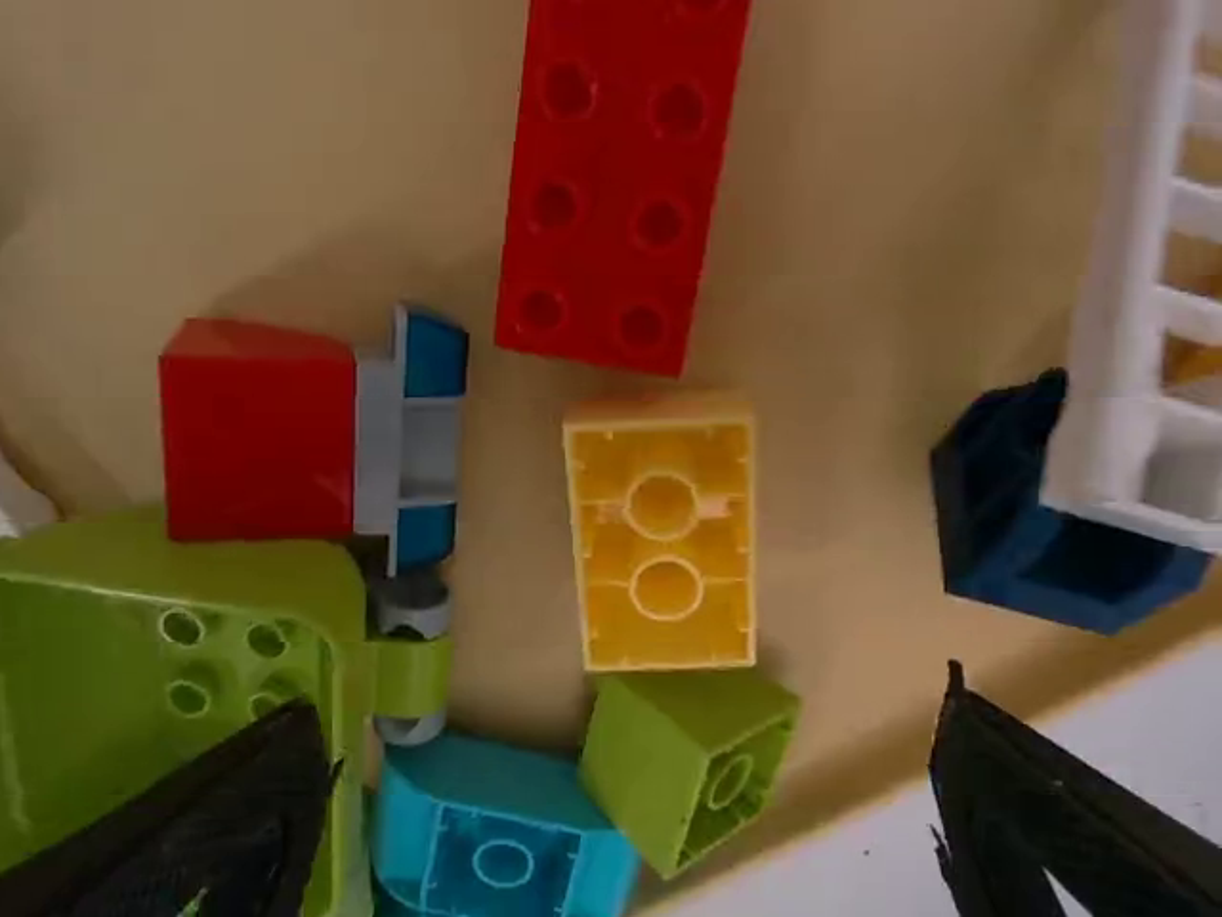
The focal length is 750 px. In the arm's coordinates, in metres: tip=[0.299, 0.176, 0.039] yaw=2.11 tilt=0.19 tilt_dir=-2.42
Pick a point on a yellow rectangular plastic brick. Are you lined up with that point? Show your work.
Yellow rectangular plastic brick: pixel (665, 545)
Spot straight below the gripper: (638, 594)
Error right in the image ~ 0.004 m
Error up in the image ~ 0.009 m
Image right, in the arm's axes = (cos(yaw), sin(yaw)) = (cos(2.11), sin(2.11)) = (-0.513, 0.858)
Image up, in the arm's axes = (-sin(yaw), cos(yaw)) = (-0.858, -0.513)
Move = error right * image right + error up * image up = 0.004 * (-0.513, 0.858) + 0.009 * (-0.858, -0.513) = (-0.010, -0.001) m
Target = tip + move = (0.299, 0.176) + (-0.010, -0.001) = (0.289, 0.175) m
Distance to move = sqrt((-0.010)**2 + (-0.001)**2) = 0.010 m
Lined up (within 0.02 m)? 0.010 < 0.02, so yes
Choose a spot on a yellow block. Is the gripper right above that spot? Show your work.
Yellow block: pixel (665, 604)
Spot straight below the gripper: (638, 594)
Error right in the image ~ 0.004 m
Error up in the image ~ -0.003 m
Image right, in the arm's axes = (cos(yaw), sin(yaw)) = (cos(2.11), sin(2.11)) = (-0.513, 0.858)
Image up, in the arm's axes = (-sin(yaw), cos(yaw)) = (-0.858, -0.513)
Move = error right * image right + error up * image up = 0.004 * (-0.513, 0.858) + (-0.003) * (-0.858, -0.513) = (0.001, 0.005) m
Target = tip + move = (0.299, 0.176) + (0.001, 0.005) = (0.300, 0.181) m
Distance to move = sqrt(0.001**2 + 0.005**2) = 0.005 m
Lined up (within 0.02 m)? 0.005 < 0.02, so yes
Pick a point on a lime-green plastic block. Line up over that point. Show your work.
Lime-green plastic block: pixel (661, 763)
Spot straight below the gripper: (638, 594)
Error right in the image ~ 0.004 m
Error up in the image ~ -0.035 m
Image right, in the arm's axes = (cos(yaw), sin(yaw)) = (cos(2.11), sin(2.11)) = (-0.513, 0.858)
Image up, in the arm's axes = (-sin(yaw), cos(yaw)) = (-0.858, -0.513)
Move = error right * image right + error up * image up = 0.004 * (-0.513, 0.858) + (-0.035) * (-0.858, -0.513) = (0.028, 0.021) m
Target = tip + move = (0.299, 0.176) + (0.028, 0.021) = (0.327, 0.197) m
Distance to move = sqrt(0.028**2 + 0.021**2) = 0.035 m
Already lined up (within 0.02 m)? 0.035 >= 0.02, so no
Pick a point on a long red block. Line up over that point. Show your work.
Long red block: pixel (615, 211)
Spot straight below the gripper: (638, 594)
Error right in the image ~ -0.003 m
Error up in the image ~ 0.065 m
Image right, in the arm's axes = (cos(yaw), sin(yaw)) = (cos(2.11), sin(2.11)) = (-0.513, 0.858)
Image up, in the arm's axes = (-sin(yaw), cos(yaw)) = (-0.858, -0.513)
Move = error right * image right + error up * image up = -0.003 * (-0.513, 0.858) + 0.065 * (-0.858, -0.513) = (-0.054, -0.036) m
Target = tip + move = (0.299, 0.176) + (-0.054, -0.036) = (0.245, 0.140) m
Distance to move = sqrt((-0.054)**2 + (-0.036)**2) = 0.065 m
Already lined up (within 0.02 m)? 0.065 >= 0.02, so no
